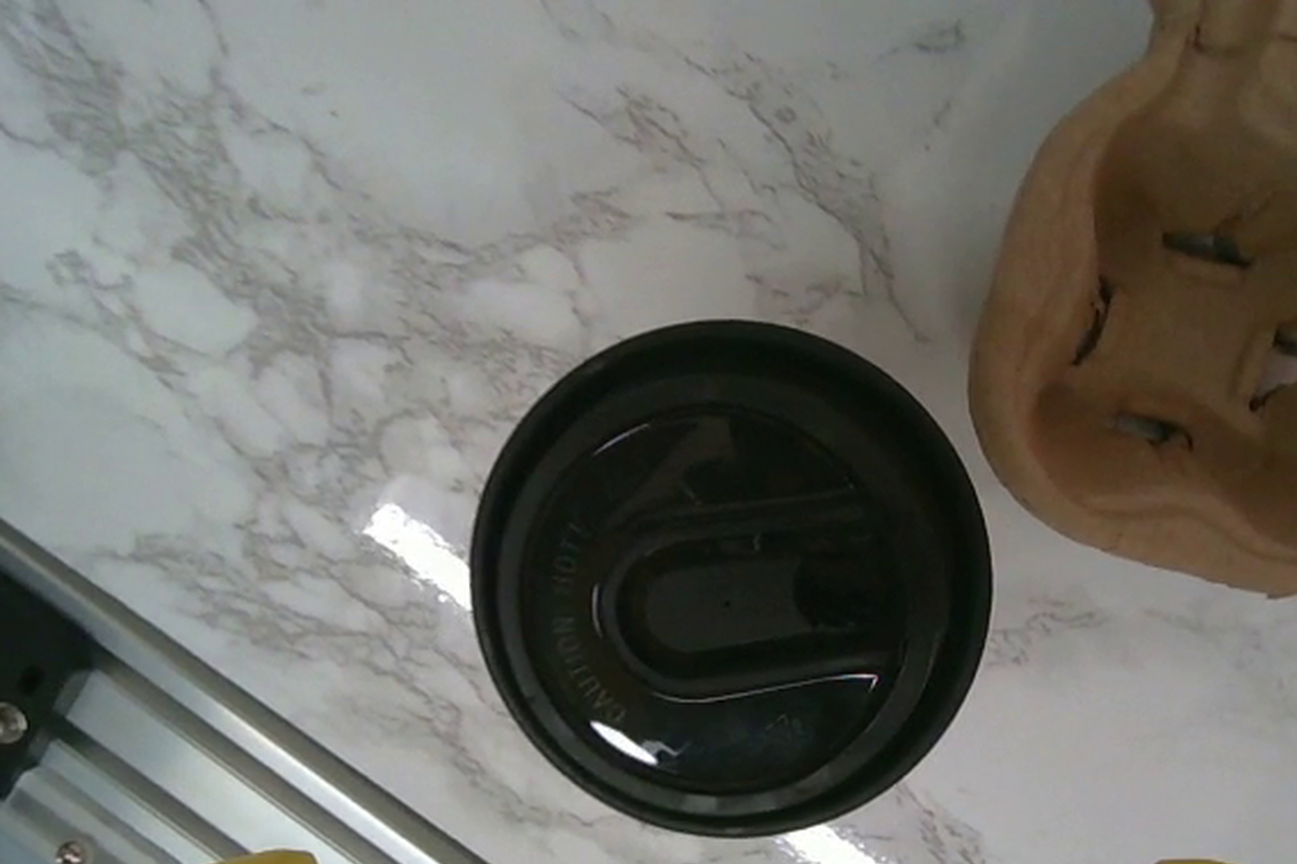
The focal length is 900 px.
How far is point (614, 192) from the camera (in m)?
0.251
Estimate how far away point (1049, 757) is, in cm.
26.1
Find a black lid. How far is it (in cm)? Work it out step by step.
Location: (732, 575)
Edge pixels: (472, 577), (990, 577)
Size in the image = 990 - 472 = 518 px
Actual size ≈ 8.6 cm
Depth = focal length * actual size / size in the image = 900 * 8.6 / 518 = 14.9 cm
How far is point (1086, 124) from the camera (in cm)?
18.4
